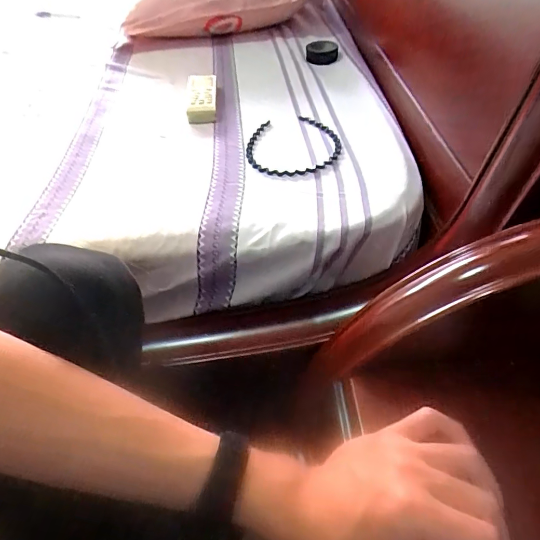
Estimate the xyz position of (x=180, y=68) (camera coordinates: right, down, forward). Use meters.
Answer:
(-0.169, -0.379, 0.767)

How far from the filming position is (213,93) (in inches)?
23.88

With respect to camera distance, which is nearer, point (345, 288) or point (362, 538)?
point (362, 538)

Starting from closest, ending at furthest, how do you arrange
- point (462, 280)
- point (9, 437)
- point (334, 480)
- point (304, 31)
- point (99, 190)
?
1. point (9, 437)
2. point (334, 480)
3. point (462, 280)
4. point (99, 190)
5. point (304, 31)

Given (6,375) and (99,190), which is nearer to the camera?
(6,375)

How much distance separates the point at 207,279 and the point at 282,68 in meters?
0.504

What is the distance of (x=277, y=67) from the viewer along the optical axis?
2.508 feet

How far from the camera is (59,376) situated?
0.256 metres

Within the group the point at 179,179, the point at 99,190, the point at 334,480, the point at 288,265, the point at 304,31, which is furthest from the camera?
the point at 304,31

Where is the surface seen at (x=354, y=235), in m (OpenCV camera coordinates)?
(0.087, -0.036, 0.420)

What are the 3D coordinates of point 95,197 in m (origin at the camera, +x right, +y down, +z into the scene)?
(-0.318, -0.132, 0.743)

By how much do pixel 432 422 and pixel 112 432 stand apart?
20.9 cm

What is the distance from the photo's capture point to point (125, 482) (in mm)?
253

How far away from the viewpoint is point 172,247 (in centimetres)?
42.0

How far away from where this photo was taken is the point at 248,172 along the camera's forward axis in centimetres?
50.8

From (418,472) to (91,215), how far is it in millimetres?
707

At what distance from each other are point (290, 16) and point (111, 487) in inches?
37.60

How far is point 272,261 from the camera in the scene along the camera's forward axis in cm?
42.6

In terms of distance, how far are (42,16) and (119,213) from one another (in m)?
0.742

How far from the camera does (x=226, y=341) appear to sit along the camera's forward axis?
1.530 ft

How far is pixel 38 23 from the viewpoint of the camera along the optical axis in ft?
3.678

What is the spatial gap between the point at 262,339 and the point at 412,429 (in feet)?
0.684

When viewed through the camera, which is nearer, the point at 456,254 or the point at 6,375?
the point at 6,375
